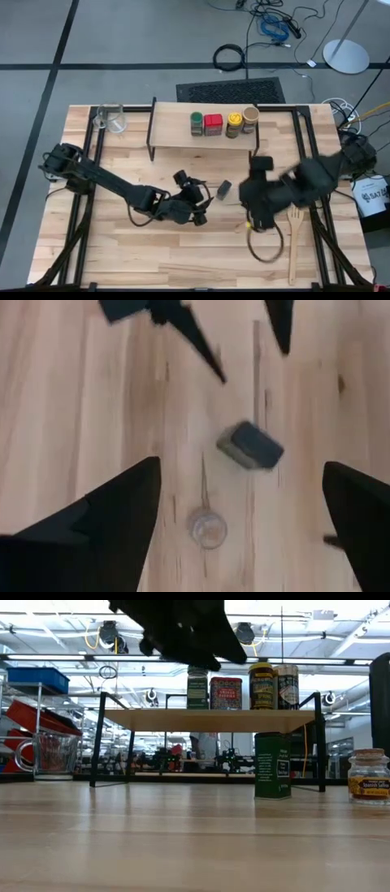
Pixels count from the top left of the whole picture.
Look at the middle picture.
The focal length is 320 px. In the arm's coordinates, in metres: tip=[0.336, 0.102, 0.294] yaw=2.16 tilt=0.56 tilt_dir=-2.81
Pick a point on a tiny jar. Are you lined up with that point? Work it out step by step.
Tiny jar: pixel (207, 529)
Going straight down, the gripper lands at: (185, 475)
Error right in the picture ≈ 0.022 m
Error up in the picture ≈ -0.058 m
Picture right, in the arm's axes = (cos(yaw), sin(yaw)) = (cos(2.16), sin(2.16)) = (-0.556, 0.831)
Picture up, in the arm's axes = (-sin(yaw), cos(yaw)) = (-0.831, -0.556)
Move = error right × picture right + error up × picture up = 0.022 × (-0.556, 0.831) + (-0.058) × (-0.831, -0.556) = (0.036, 0.051) m
Goal = tip + move = (0.336, 0.102) + (0.036, 0.051) = (0.372, 0.153) m
Length of the move = √(0.036² + 0.051²) = 0.062 m
Lined up (within 0.02 m)? 0.062 ≥ 0.02, so no
